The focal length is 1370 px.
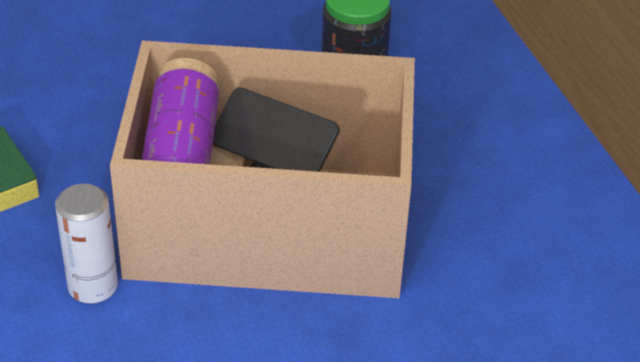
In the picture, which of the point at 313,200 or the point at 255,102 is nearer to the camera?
the point at 313,200

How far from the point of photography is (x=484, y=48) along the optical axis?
178.6cm

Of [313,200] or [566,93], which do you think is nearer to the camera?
[313,200]

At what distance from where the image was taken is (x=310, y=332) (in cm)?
143.6

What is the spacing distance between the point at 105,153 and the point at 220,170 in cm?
30.3

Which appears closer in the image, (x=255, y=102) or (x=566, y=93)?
(x=255, y=102)

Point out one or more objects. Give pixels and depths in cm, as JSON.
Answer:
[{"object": "jar", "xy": [183, 113], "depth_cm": 141.3}]

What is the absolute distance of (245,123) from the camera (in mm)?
1466

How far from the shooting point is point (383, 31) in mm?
1693

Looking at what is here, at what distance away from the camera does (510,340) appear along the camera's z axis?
1437mm

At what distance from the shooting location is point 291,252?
56.49 inches

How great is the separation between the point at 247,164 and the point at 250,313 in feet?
0.742

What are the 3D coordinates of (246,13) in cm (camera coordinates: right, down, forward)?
(-9.8, -22.4, 182.6)

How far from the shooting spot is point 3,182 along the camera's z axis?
153.5cm

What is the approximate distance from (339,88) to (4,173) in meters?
0.390

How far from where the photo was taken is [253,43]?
1.780m

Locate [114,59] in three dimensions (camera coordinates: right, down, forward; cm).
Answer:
(-26.2, -15.5, 174.8)

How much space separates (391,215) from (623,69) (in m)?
1.965
